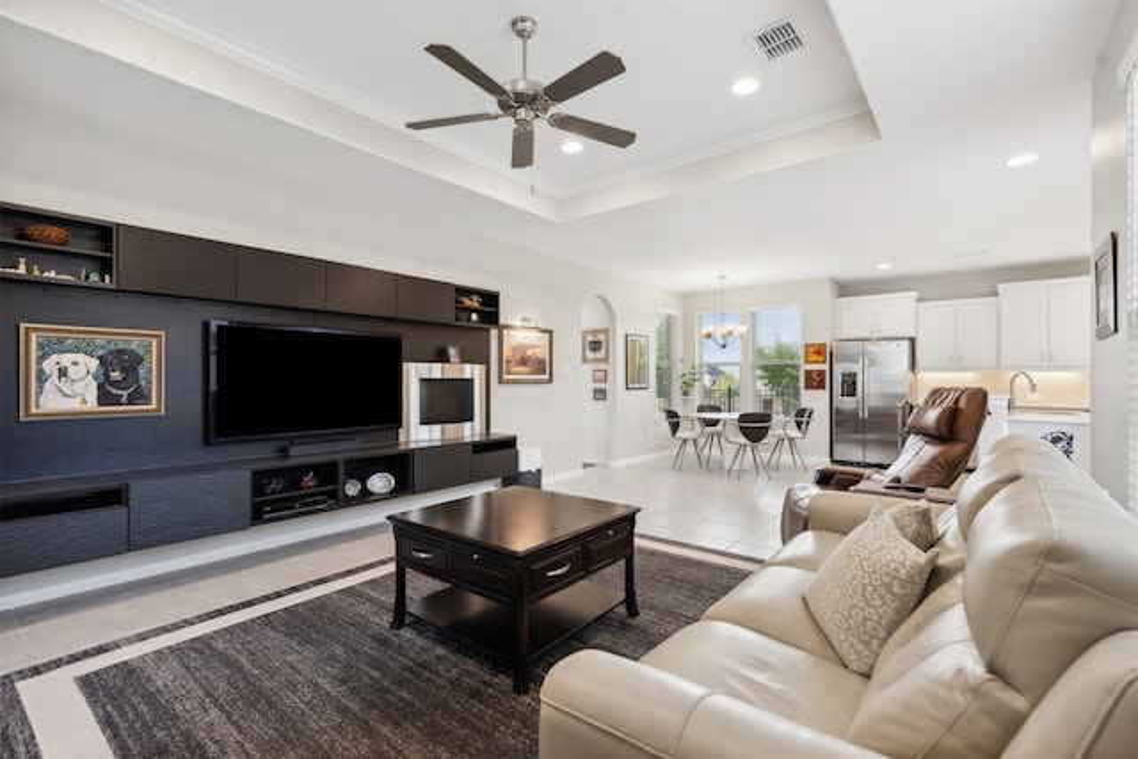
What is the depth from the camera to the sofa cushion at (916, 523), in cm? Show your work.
Opposite edges: (901, 503), (928, 551)
True size across the line of sight ~ 17.6 cm
Apparent size = sqrt((928 - 901)**2 + (551 - 503)**2) = 55 px
Focal length ~ 530 px
Depth = focal length * true size / apparent size = 530 * 17.6 / 55 = 169.6 cm
